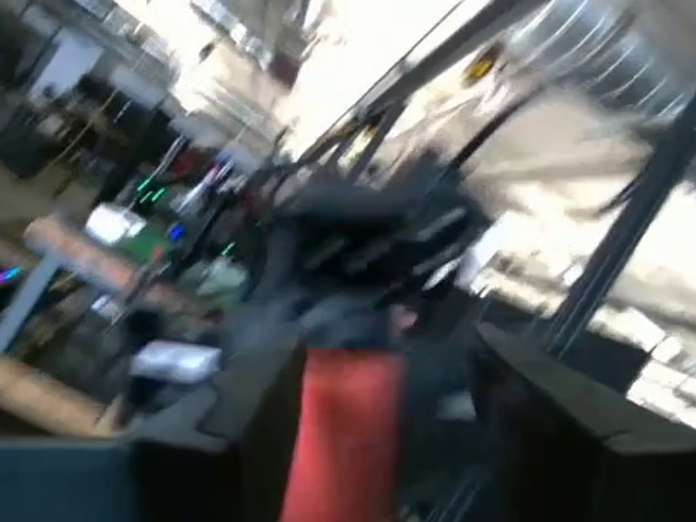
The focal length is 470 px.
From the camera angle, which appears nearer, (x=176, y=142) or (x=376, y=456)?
(x=376, y=456)

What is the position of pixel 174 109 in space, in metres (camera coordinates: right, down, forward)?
(-1.624, -1.419, 4.390)

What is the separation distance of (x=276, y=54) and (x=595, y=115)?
2926 mm

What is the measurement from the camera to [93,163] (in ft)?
14.320

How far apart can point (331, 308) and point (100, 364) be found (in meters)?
2.468

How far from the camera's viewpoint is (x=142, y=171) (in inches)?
173.57

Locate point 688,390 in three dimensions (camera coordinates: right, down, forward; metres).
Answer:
(2.797, 1.068, 3.820)

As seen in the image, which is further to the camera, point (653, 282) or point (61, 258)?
point (653, 282)

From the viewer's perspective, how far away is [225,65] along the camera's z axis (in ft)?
14.301

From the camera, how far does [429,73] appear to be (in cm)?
268.1

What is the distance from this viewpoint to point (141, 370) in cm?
19.9

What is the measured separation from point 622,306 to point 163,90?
4445 millimetres

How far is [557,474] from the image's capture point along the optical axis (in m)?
0.070

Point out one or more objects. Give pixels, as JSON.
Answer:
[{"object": "red block", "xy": [347, 421]}]

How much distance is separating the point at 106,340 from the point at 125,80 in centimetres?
291.6

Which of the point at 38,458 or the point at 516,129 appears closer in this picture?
the point at 38,458

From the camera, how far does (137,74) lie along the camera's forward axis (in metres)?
4.369

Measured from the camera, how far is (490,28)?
2.316 metres
